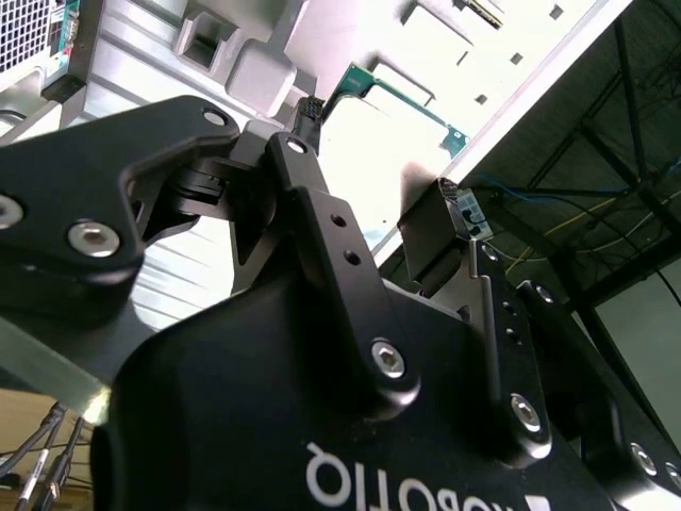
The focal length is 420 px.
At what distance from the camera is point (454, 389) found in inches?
3.27

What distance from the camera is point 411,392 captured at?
0.068 metres

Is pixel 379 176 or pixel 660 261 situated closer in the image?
pixel 379 176

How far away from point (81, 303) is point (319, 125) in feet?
0.321

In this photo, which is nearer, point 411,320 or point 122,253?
point 122,253

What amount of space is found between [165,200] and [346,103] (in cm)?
6.6

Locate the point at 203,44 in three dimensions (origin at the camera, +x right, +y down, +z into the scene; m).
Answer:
(-0.105, -0.164, 0.328)

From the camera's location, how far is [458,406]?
0.263 ft

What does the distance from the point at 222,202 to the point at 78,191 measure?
45mm

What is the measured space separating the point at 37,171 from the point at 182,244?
0.423 metres

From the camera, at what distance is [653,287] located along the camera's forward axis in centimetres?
134.9

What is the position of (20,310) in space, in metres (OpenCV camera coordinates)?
(-0.045, 0.008, 0.059)

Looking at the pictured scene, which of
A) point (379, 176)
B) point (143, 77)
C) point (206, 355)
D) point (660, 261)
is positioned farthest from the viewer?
point (660, 261)

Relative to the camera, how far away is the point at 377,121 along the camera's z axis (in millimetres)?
142

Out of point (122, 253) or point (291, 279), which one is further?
point (291, 279)

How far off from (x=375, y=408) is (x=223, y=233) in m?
0.425

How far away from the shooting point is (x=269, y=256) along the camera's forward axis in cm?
10.0

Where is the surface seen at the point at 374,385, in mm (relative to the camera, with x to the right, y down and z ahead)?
(5, 20, 64)

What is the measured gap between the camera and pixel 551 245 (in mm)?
1573

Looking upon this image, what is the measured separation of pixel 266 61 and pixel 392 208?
0.106m

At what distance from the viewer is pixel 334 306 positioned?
0.074m

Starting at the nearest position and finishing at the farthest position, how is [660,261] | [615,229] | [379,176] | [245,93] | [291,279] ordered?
[291,279], [379,176], [245,93], [660,261], [615,229]

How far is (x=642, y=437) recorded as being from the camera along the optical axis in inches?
3.72
